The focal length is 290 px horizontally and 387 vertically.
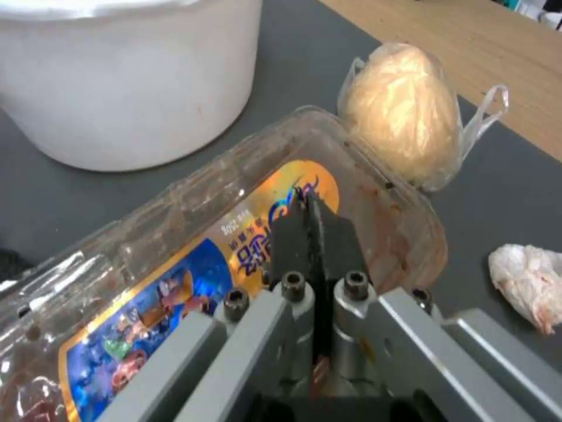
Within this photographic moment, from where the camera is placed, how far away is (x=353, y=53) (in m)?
0.312

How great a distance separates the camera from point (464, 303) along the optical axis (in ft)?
0.529

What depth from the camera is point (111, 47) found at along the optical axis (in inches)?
5.34

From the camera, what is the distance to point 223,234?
13.1 cm

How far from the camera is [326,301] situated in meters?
0.093

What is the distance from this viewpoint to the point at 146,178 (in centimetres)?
20.6

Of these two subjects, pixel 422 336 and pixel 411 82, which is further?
pixel 411 82

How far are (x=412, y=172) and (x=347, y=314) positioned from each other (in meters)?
0.122

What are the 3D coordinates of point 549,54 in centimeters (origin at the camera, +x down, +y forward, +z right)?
(-14.1, 34.5, 32.1)

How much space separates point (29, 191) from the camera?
0.201m

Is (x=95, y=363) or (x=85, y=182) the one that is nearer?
(x=95, y=363)

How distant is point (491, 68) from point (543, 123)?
0.079 metres

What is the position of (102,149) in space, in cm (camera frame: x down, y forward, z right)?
(-2.9, 17.6, -11.2)

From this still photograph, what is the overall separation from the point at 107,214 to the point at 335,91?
204 millimetres

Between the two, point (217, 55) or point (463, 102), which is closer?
point (217, 55)

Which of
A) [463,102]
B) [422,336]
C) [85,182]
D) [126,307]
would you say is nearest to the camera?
[422,336]

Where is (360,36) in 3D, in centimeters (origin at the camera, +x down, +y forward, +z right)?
(-15.4, 33.7, 9.2)

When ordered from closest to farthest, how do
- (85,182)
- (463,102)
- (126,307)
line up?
(126,307) → (85,182) → (463,102)

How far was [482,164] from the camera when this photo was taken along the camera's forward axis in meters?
0.224

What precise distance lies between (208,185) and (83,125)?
0.084 meters

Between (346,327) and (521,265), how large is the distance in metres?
0.132

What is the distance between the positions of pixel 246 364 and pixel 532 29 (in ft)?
1.681

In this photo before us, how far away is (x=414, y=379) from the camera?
0.066 metres
